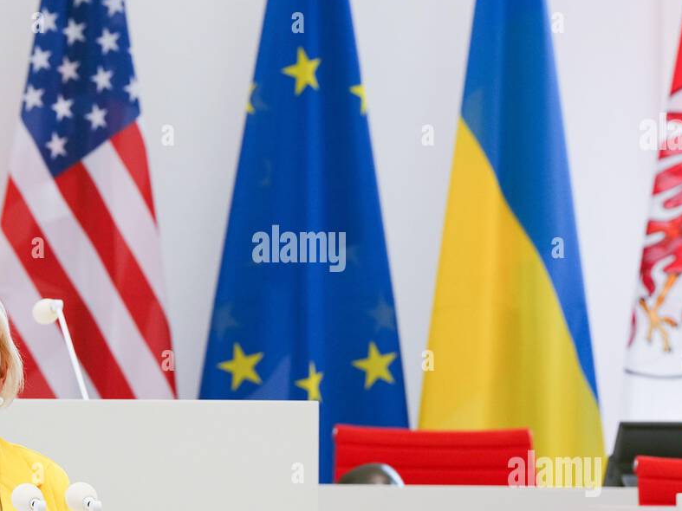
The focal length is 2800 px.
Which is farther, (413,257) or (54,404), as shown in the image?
(413,257)

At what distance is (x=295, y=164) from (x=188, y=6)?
1.54m

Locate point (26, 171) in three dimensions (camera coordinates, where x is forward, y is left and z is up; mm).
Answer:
(12010, 1352, 363)

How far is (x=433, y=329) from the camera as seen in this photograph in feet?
41.3

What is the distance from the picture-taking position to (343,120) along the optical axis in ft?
40.8

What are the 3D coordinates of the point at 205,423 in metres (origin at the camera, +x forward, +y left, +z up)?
(6.82, 0.33, -0.41)

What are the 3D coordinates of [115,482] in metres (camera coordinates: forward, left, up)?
(6.67, 0.54, -0.54)

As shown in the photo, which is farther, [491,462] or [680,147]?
[680,147]

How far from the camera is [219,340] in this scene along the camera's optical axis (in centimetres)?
1232

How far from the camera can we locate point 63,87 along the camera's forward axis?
12235 mm

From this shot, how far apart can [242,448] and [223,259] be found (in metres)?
5.62

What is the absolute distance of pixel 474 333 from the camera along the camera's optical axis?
12.4 metres

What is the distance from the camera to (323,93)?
12.5 metres

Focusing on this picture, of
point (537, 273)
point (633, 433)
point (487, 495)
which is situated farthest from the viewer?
point (537, 273)

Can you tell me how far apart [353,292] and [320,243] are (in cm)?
28

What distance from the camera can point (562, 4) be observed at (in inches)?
557

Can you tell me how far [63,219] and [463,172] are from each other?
187 centimetres

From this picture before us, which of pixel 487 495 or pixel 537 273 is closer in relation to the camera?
pixel 487 495

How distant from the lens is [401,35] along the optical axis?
13.9 metres

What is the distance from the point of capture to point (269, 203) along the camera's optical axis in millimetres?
12352

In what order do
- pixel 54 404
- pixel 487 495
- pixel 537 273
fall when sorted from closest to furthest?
pixel 54 404
pixel 487 495
pixel 537 273

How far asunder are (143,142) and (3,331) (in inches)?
288

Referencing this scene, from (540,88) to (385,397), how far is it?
1.55m
